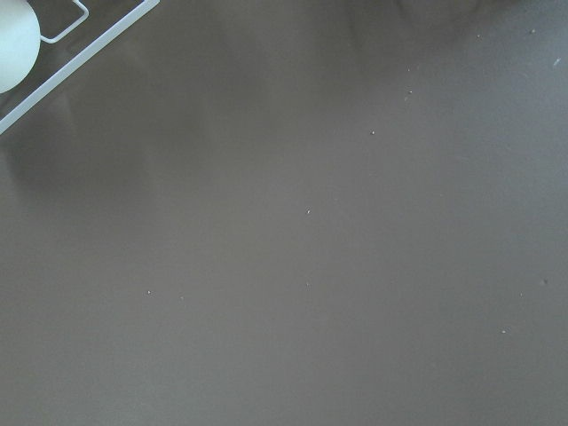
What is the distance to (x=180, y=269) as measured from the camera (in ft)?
1.237

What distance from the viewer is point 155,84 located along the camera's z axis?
0.368 m

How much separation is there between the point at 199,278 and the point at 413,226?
0.200m

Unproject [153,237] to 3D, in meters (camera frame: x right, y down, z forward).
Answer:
(-0.119, 0.020, 0.375)

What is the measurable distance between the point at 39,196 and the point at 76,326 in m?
0.123

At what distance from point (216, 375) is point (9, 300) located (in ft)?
0.665

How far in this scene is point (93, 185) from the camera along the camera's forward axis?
1.223 feet

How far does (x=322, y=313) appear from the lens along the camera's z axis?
14.94 inches

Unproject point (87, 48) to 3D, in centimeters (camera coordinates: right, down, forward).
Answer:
(-17.4, -14.7, 36.3)

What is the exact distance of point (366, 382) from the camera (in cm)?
38.3

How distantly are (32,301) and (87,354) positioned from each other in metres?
0.070

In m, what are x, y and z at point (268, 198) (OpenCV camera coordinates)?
(-0.014, -0.015, 0.374)

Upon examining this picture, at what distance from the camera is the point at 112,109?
36.9 centimetres

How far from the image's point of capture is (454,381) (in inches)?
15.09

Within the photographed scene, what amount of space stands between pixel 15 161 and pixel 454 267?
0.410 m

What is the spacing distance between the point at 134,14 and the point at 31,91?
115 mm

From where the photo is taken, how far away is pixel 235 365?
0.382m

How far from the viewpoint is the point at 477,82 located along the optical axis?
368 mm
